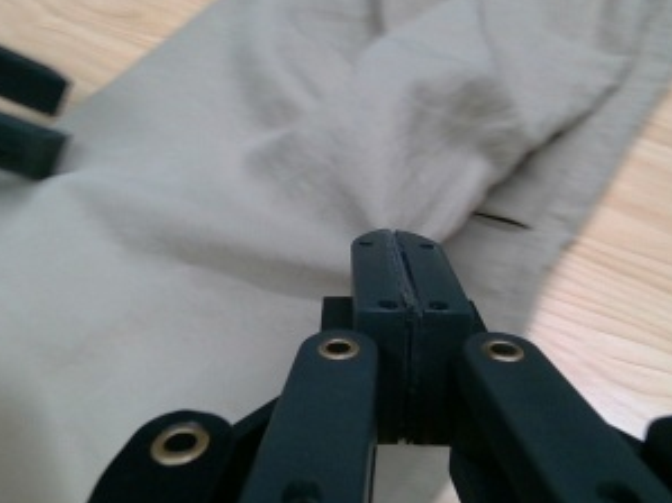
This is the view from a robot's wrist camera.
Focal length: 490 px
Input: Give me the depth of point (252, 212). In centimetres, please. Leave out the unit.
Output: 18.4
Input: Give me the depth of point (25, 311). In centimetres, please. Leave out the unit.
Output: 19.1
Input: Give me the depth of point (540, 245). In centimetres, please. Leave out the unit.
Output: 20.0
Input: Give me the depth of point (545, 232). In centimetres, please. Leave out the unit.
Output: 20.4
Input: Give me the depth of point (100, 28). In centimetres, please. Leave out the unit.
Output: 33.1
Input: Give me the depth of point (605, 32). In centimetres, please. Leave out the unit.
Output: 26.1
